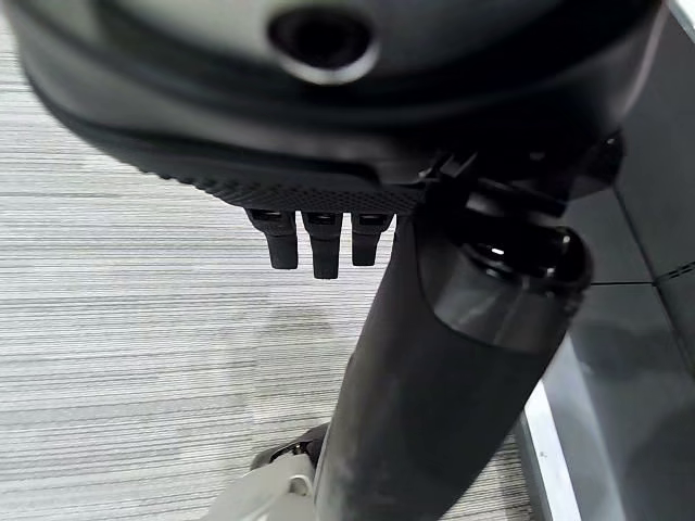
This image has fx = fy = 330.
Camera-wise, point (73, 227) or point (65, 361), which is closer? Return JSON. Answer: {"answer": "point (65, 361)"}
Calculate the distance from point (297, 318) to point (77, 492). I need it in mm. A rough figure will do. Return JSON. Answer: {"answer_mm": 432}
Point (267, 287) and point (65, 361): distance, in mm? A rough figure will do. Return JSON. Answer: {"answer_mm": 359}
